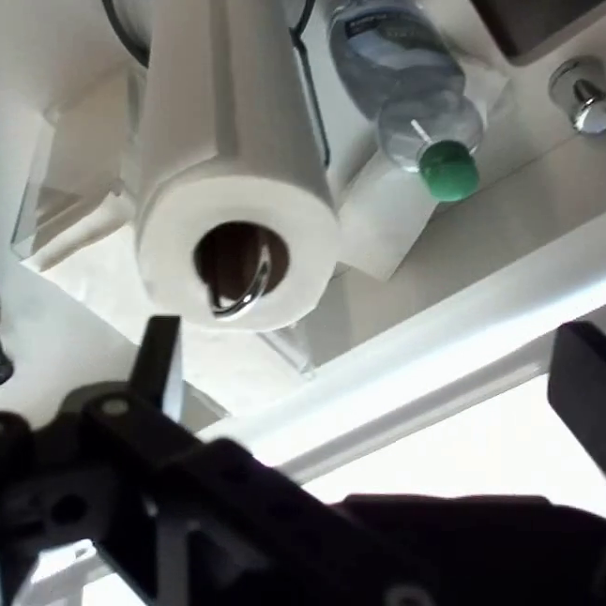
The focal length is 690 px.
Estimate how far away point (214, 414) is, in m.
0.763
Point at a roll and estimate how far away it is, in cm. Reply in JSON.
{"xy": [236, 208], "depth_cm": 27.1}
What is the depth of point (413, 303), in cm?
66.6
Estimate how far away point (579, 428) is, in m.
0.148
